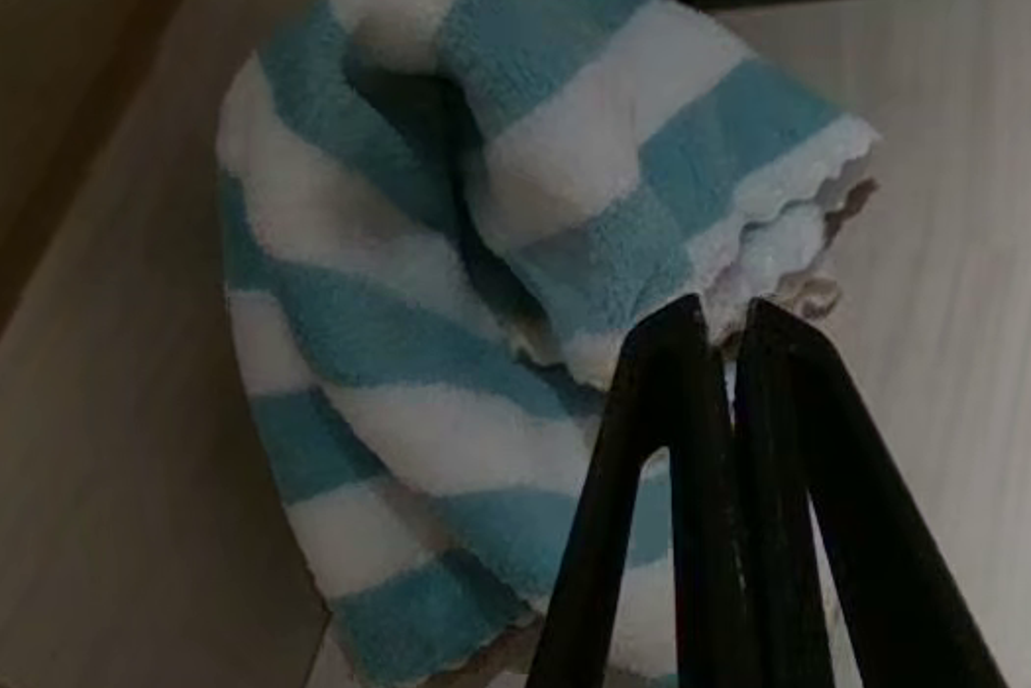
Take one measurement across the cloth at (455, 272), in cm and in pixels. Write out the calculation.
Actual size ≈ 17.6 cm
Opposite edges: (272, 469), (700, 11)
Size in pixels = √((700 − 272)² + (469 − 11)²) = 627 px
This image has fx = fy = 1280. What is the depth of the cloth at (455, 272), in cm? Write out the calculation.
Depth = focal length × actual size / size in pixels = 1280 × 17.6 / 627 = 35.9 cm
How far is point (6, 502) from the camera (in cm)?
29.3
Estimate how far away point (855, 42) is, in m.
0.455
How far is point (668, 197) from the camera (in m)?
0.347
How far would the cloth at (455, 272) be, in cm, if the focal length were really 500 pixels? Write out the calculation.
Depth = focal length × actual size / size in pixels = 500 × 17.6 / 627 = 14.0 cm
